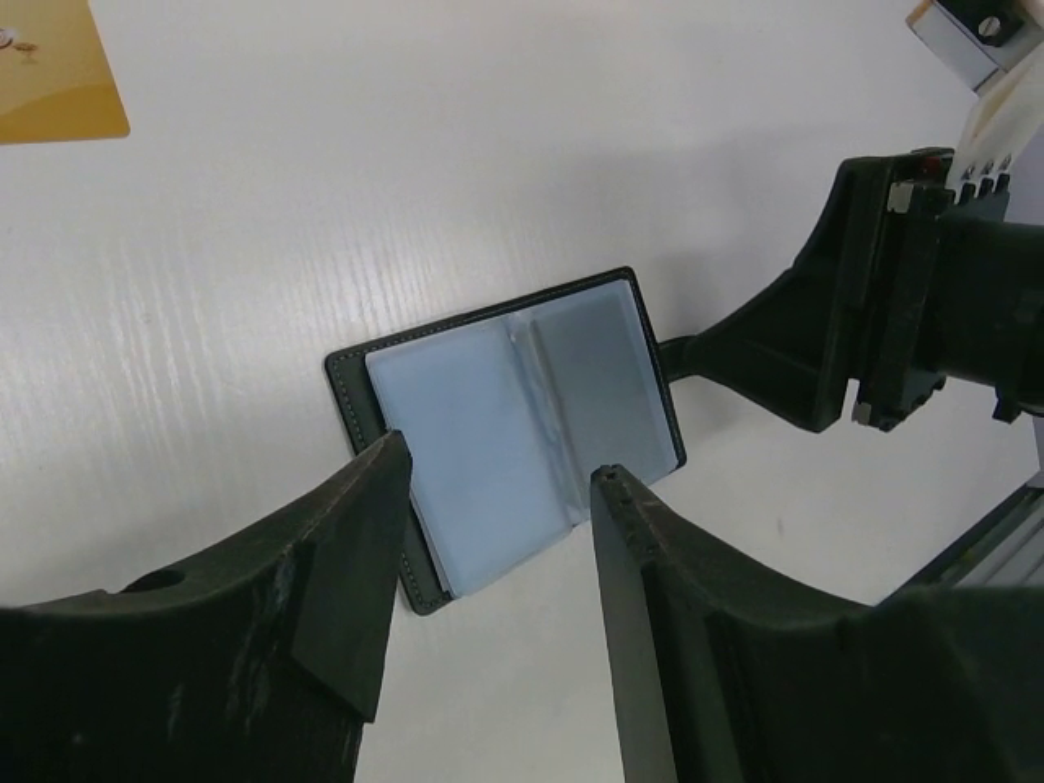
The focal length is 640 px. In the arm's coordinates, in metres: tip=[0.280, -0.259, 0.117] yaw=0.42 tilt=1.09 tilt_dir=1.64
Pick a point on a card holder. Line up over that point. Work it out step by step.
Card holder: pixel (513, 398)
Where the gripper would land: (355, 476)
Offset right in the image ≈ 0.063 m
Offset up in the image ≈ 0.031 m
Image right, in the arm's axes = (cos(yaw), sin(yaw)) = (cos(0.42), sin(0.42)) = (0.913, 0.408)
Image up, in the arm's axes = (-sin(yaw), cos(yaw)) = (-0.408, 0.913)
Move = offset right × image right + offset up × image up = 0.063 × (0.913, 0.408) + 0.031 × (-0.408, 0.913) = (0.045, 0.054) m
Goal = tip + move = (0.280, -0.259) + (0.045, 0.054) = (0.325, -0.205) m
Distance to move = √(0.045² + 0.054²) = 0.070 m
Lined up before the move (within 0.02 m)? 0.070 ≥ 0.02, so no
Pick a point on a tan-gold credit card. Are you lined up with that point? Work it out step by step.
Tan-gold credit card: pixel (59, 97)
Where the gripper would land: (355, 476)
Offset right in the image ≈ -0.095 m
Offset up in the image ≈ 0.114 m
Image right, in the arm's axes = (cos(yaw), sin(yaw)) = (cos(0.42), sin(0.42)) = (0.913, 0.408)
Image up, in the arm's axes = (-sin(yaw), cos(yaw)) = (-0.408, 0.913)
Move = offset right × image right + offset up × image up = -0.095 × (0.913, 0.408) + 0.114 × (-0.408, 0.913) = (-0.133, 0.065) m
Goal = tip + move = (0.280, -0.259) + (-0.133, 0.065) = (0.147, -0.194) m
Distance to move = √((-0.133)² + 0.065²) = 0.148 m
Lined up (within 0.02 m)? 0.148 ≥ 0.02, so no
